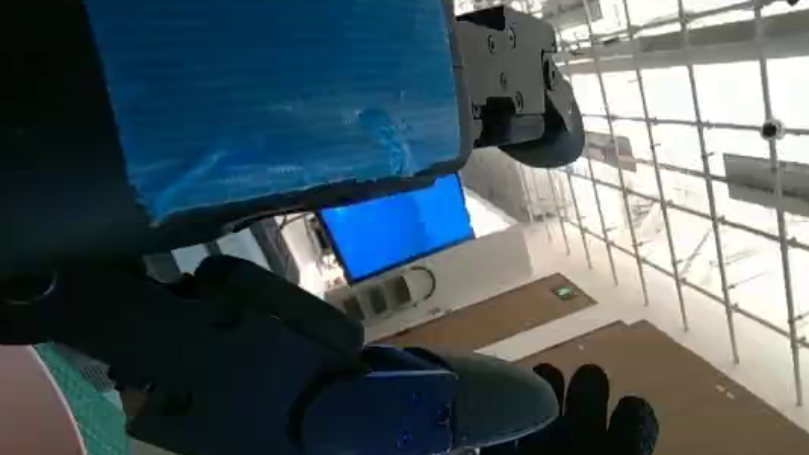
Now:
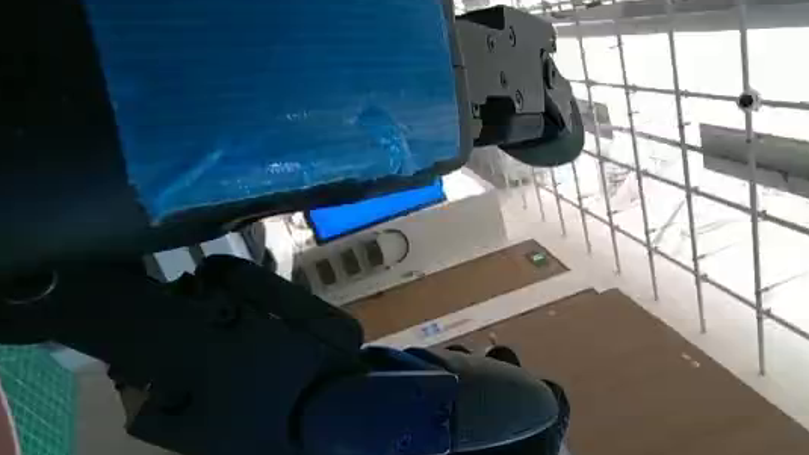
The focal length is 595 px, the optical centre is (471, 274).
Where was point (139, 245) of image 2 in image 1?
on the gripper
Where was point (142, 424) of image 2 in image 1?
on the gripper
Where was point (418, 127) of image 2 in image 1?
on the gripper
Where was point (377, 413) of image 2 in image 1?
on the gripper
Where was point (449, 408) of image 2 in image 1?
on the gripper
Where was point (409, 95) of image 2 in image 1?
on the gripper
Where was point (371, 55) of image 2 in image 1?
on the gripper
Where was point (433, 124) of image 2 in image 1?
on the gripper
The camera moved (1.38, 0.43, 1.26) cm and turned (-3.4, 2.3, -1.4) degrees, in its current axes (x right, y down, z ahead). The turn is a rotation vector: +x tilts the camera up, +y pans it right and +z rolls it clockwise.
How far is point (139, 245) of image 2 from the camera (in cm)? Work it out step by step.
Same point in image 1: it moves with the camera, so can't triangulate
Depth by eye: about 5.5 cm
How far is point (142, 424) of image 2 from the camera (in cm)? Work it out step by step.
Same point in image 1: it moves with the camera, so can't triangulate
Depth by eye: about 7.0 cm
